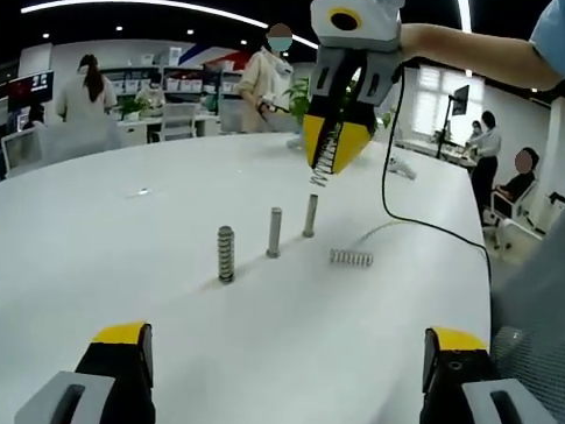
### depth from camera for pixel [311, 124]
213 mm.

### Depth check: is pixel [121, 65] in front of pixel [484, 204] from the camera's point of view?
No.

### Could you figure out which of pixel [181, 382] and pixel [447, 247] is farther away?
Pixel [447, 247].

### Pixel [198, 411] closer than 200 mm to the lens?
Yes.

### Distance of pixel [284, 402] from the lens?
126 mm.

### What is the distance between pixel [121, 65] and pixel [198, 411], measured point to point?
5967 mm.

